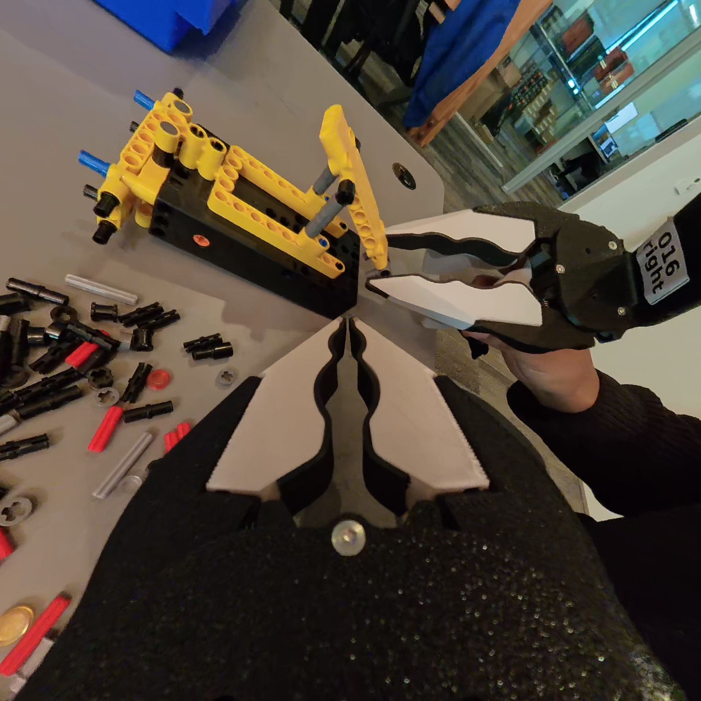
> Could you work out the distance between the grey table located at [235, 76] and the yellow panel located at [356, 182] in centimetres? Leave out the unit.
18.3
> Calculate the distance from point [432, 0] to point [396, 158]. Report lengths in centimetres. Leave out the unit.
125.5
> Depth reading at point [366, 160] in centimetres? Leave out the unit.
28.8
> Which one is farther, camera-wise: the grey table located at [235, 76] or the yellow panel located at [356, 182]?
grey table
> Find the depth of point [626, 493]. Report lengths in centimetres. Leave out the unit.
29.6
